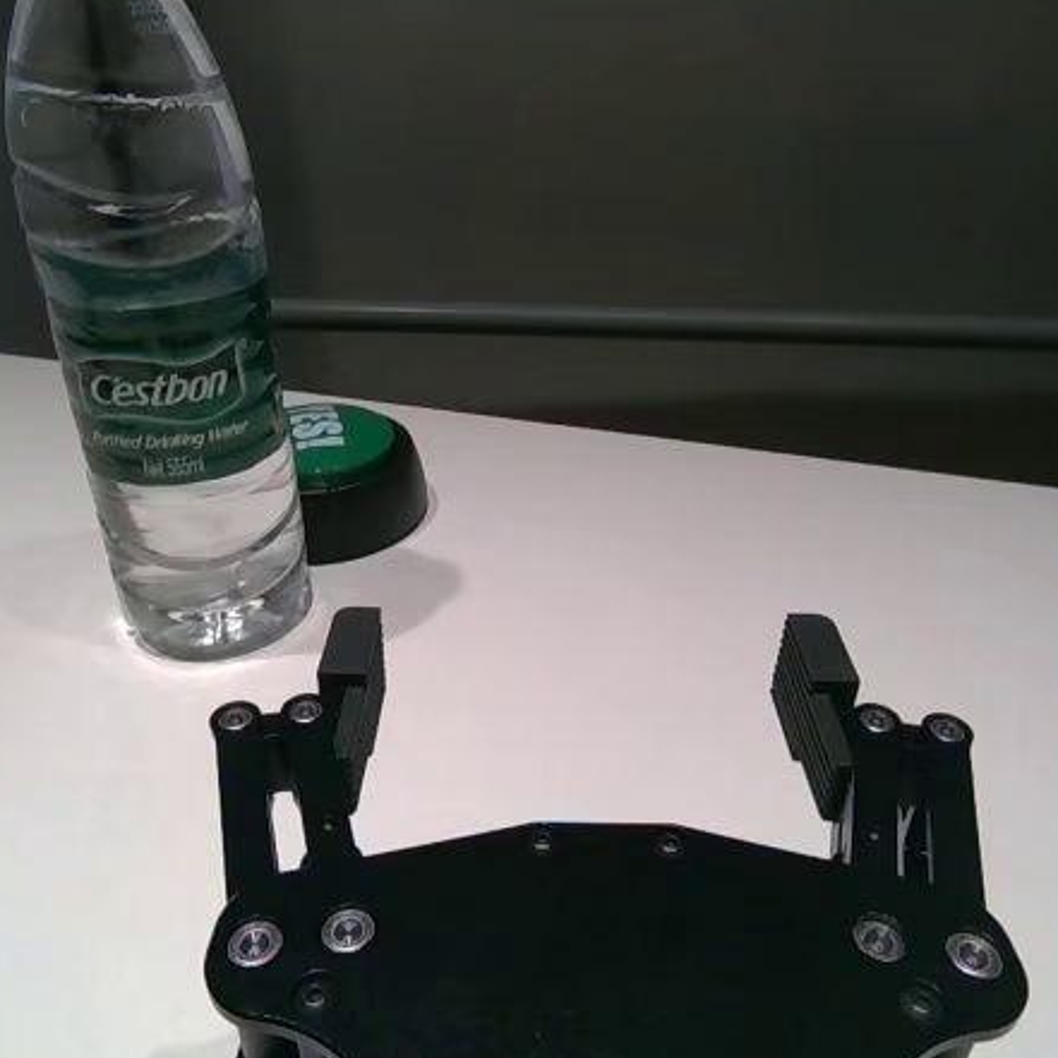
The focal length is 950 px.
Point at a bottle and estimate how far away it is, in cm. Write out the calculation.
Position in the image: (137, 205)
Opposite edges: (51, 311), (265, 269)
Apparent span = √((265 - 51)² + (311 - 269)²) = 218 px
Actual span ≈ 5.8 cm
Depth = focal length × actual span / apparent span = 950 × 5.8 / 218 = 25.3 cm
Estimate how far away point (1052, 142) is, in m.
0.78
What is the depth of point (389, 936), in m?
0.10
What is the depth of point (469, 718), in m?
0.29
